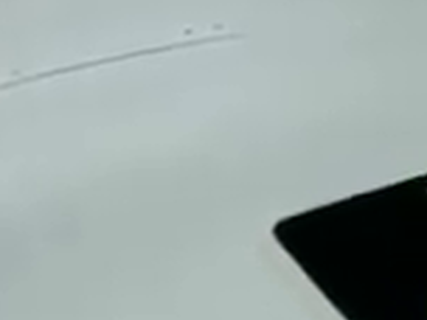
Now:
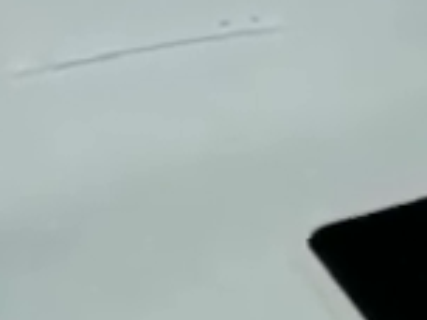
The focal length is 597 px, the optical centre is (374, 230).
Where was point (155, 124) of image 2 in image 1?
[126, 130]
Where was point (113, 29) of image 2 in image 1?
[81, 40]
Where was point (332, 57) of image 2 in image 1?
[293, 60]
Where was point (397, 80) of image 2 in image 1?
[355, 79]
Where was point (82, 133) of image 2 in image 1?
[57, 141]
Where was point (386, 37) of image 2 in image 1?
[344, 39]
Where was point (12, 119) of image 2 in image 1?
out of view
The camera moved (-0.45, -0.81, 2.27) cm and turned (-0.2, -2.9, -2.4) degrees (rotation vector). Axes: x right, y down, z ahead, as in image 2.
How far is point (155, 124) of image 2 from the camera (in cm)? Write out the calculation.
Match in image 1: (126, 130)
Lens distortion: too large to triangulate
Estimated depth ≈ 43.8 cm
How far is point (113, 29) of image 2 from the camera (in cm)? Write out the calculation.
Match in image 1: (81, 40)
Lens distortion: too large to triangulate
Estimated depth ≈ 61.4 cm
